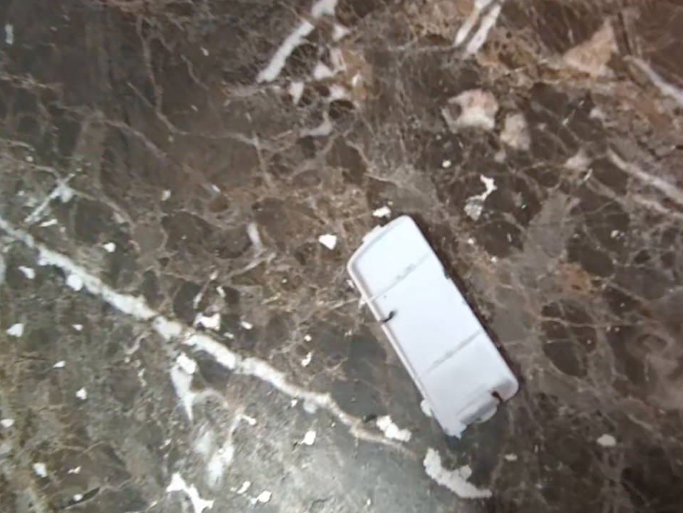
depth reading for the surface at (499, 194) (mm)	140
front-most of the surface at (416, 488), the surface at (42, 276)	surface at (416, 488)
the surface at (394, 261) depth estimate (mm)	148
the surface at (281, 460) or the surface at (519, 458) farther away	surface at (281, 460)
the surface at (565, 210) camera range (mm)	131
